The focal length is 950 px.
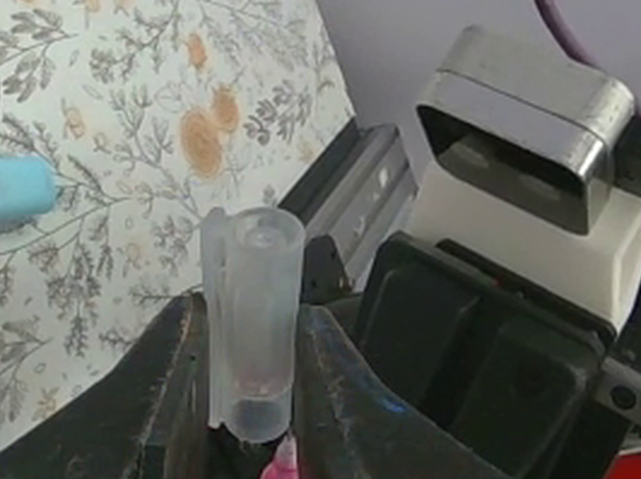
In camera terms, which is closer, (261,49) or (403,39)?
(261,49)

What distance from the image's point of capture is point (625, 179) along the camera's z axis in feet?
0.706

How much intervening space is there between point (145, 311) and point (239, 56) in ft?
0.658

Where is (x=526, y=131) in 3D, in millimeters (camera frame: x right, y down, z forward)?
(43, -23, 201)

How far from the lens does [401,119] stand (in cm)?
77.8

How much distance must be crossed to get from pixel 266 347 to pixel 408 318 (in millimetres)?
92

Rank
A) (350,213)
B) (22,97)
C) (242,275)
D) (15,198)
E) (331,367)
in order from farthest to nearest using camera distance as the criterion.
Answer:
(350,213) → (22,97) → (15,198) → (242,275) → (331,367)

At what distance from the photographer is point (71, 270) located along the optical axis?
0.402 m

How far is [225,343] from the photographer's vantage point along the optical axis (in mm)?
142

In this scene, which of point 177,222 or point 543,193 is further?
point 177,222

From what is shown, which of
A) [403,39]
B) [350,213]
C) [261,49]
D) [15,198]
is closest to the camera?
[15,198]

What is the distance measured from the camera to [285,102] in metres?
0.625

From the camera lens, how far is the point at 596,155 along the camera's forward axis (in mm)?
198

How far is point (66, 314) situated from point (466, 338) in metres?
0.216

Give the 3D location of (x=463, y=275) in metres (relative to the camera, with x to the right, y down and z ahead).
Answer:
(0.034, 0.009, 0.233)

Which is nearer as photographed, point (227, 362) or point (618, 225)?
point (227, 362)

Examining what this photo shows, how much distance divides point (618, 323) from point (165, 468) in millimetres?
172

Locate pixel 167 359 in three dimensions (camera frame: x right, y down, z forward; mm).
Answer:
(-18, 14, 113)

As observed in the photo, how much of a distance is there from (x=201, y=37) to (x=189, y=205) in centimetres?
10.8

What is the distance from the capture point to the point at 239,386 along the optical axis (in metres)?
0.147

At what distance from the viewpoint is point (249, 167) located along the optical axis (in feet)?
1.845

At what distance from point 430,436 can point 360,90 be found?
698mm

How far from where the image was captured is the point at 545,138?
0.200 m
